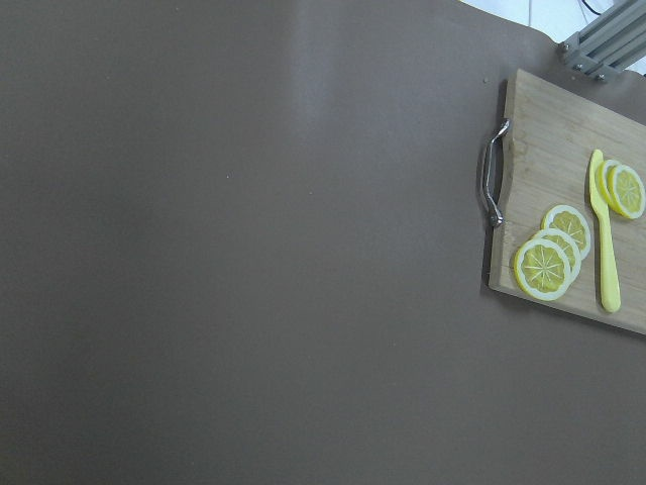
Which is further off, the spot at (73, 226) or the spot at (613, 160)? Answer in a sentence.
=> It would be the spot at (613, 160).
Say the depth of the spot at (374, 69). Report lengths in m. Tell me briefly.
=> 0.454 m or so.
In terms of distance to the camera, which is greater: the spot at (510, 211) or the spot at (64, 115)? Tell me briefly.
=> Looks like the spot at (510, 211).
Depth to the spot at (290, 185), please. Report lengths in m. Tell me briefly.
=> About 0.398 m.
